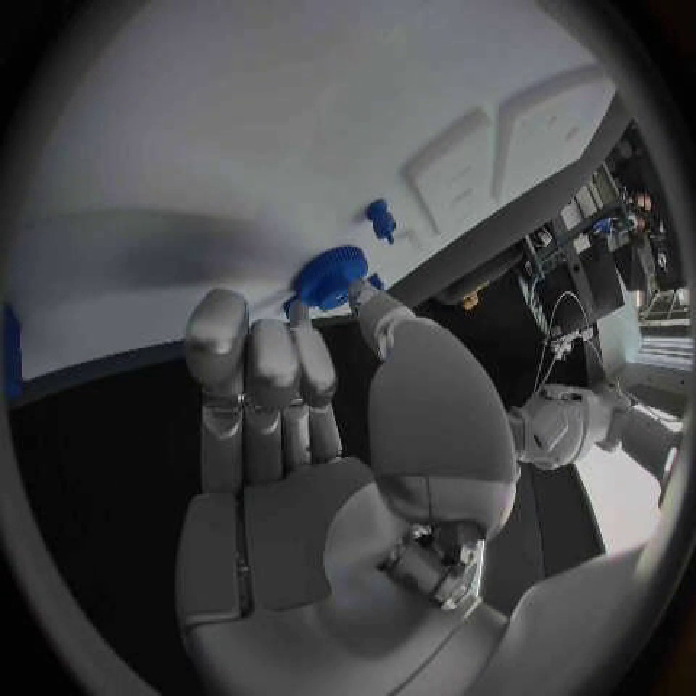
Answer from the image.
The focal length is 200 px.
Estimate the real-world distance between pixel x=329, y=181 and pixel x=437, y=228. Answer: Roughly 11.8 cm
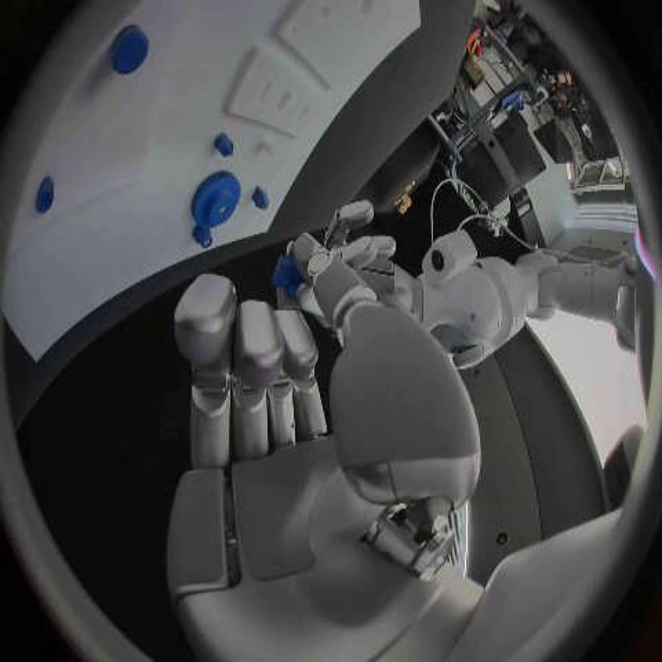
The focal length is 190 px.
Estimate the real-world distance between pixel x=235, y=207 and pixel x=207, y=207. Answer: Roughly 3.6 cm
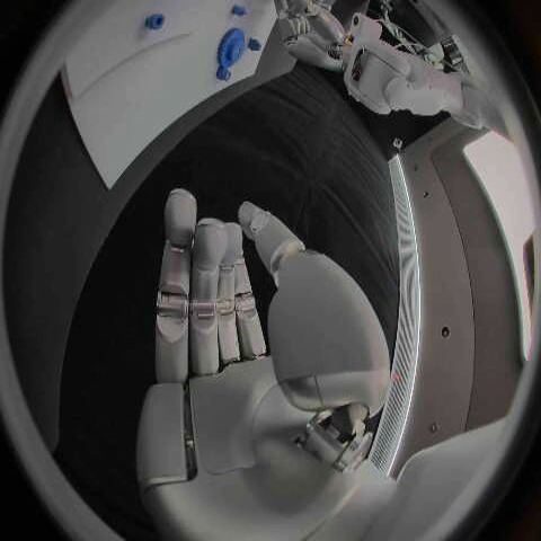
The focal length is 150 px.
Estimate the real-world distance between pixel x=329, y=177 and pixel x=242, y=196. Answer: Roughly 72.7 cm
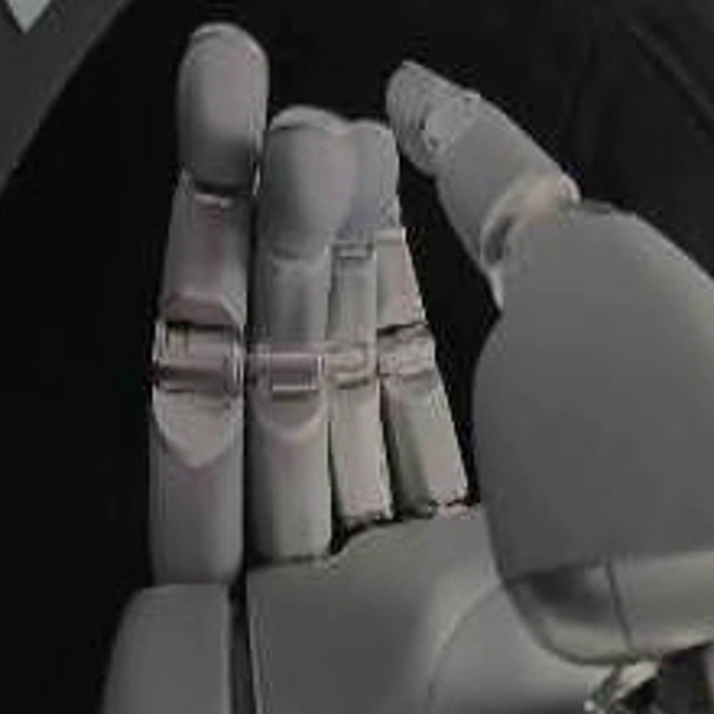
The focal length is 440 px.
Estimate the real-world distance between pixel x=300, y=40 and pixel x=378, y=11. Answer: Roughly 14.4 cm
